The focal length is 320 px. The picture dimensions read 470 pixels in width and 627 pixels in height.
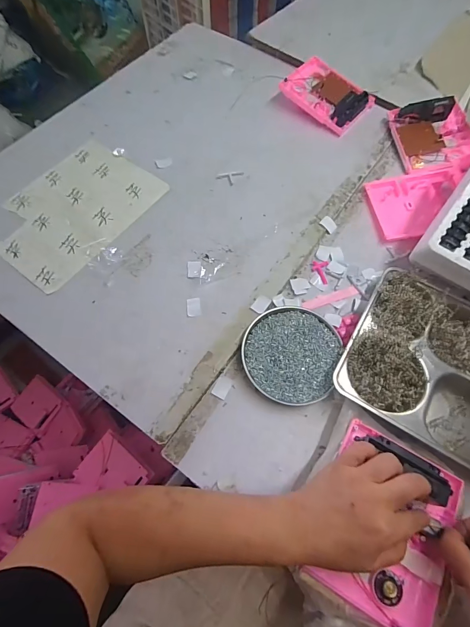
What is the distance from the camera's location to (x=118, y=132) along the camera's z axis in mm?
644

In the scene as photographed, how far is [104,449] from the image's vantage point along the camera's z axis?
30.89 inches

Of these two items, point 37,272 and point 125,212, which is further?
point 125,212

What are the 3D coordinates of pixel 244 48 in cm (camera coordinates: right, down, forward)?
(2.2, -60.4, 73.7)

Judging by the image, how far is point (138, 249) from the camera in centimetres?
52.5

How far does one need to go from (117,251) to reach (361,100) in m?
0.57

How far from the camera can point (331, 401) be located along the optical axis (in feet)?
1.42

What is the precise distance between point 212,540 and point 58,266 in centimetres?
44.2

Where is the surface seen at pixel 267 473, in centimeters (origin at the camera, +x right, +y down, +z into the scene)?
(4.0, 19.7, 39.9)

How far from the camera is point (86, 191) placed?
0.58m

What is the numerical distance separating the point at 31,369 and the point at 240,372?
3.198ft

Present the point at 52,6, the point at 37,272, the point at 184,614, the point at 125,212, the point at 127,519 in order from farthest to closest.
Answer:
the point at 52,6 → the point at 125,212 → the point at 37,272 → the point at 184,614 → the point at 127,519

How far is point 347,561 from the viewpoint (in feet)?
0.94

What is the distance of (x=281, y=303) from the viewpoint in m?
0.49

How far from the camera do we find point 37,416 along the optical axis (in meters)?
1.00

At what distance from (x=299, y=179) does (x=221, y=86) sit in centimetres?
31.6

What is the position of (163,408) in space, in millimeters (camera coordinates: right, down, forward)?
(-93, 124, 421)

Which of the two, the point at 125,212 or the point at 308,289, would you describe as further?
the point at 125,212

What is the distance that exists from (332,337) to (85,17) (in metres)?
1.93

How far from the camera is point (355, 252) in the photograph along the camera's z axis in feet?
1.75

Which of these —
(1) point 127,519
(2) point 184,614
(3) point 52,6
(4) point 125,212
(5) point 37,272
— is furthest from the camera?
(3) point 52,6

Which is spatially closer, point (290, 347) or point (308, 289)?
point (290, 347)
